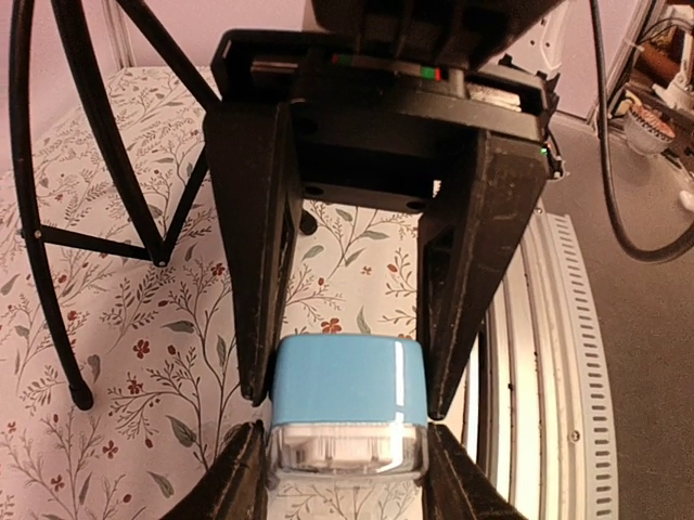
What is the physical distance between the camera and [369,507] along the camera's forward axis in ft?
0.27

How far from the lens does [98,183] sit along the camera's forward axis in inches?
16.10

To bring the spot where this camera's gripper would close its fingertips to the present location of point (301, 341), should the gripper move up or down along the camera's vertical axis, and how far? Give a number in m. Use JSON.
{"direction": "up", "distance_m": 0.030}

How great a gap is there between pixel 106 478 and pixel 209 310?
174mm

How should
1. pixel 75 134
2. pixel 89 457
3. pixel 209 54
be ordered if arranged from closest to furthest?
pixel 89 457 < pixel 75 134 < pixel 209 54

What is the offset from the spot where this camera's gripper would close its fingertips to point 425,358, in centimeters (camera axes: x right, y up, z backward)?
(2.3, 2.3, -0.5)

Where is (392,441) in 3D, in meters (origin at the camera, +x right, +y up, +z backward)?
(0.011, -0.043, -0.078)

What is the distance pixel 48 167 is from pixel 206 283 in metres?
0.37

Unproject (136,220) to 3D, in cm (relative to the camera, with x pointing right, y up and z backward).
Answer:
(-17.6, 2.9, -27.9)

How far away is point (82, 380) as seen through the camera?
23.3cm

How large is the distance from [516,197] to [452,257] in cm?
2.3

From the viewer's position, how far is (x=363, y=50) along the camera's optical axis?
0.295ft

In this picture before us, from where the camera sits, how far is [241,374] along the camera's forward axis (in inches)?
3.64

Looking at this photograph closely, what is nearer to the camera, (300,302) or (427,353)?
(427,353)

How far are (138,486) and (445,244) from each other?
0.28 meters

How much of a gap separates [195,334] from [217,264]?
75mm

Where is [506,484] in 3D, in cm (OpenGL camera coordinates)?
(12.8, -18.0, -23.2)

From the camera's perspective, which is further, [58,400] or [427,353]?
[58,400]

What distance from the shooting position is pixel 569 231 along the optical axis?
409 mm

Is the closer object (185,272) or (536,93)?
(536,93)

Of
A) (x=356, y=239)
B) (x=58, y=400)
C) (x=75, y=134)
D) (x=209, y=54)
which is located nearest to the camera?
(x=58, y=400)

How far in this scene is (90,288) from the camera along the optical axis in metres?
0.31

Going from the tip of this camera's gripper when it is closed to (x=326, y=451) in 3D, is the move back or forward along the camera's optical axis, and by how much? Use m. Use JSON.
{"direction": "back", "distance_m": 0.017}

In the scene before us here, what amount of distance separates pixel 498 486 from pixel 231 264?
0.885 feet

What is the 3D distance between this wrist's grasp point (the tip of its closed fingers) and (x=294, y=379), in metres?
0.03

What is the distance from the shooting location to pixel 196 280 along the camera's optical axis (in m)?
0.33

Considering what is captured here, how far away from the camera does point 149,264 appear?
1.109 feet
